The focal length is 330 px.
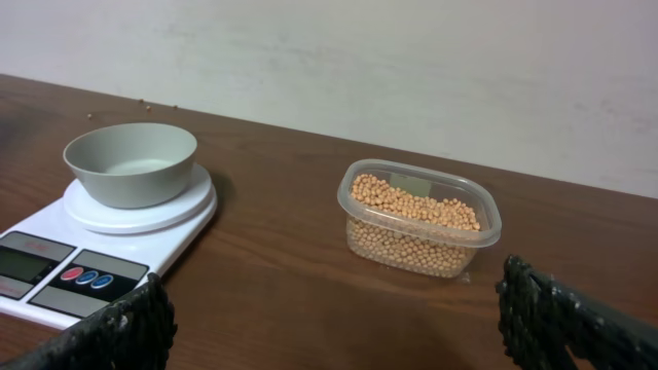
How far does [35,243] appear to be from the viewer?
11.63 inches

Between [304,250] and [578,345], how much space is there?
1.003ft

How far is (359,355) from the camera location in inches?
10.37

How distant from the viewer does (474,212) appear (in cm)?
36.2

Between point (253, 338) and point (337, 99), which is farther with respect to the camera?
point (337, 99)

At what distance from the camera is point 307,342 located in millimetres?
267

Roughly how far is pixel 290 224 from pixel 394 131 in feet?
0.995

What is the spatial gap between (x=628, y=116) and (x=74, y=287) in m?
0.747

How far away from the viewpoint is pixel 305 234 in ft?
1.247

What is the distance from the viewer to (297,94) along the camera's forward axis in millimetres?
607

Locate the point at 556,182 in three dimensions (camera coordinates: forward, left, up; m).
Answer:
(0.576, -0.403, 0.001)

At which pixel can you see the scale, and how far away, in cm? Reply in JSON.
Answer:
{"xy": [103, 242], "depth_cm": 30.4}

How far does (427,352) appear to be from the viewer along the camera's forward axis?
27.2 centimetres

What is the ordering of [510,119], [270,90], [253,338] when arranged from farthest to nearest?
[270,90] > [510,119] > [253,338]

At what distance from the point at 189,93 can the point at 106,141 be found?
31.6 centimetres

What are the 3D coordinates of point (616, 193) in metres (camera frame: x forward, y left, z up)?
(0.568, -0.500, -0.018)

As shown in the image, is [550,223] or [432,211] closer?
[432,211]

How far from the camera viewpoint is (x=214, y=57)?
60.4 centimetres

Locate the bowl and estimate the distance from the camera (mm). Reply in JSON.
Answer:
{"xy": [131, 159], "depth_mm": 382}
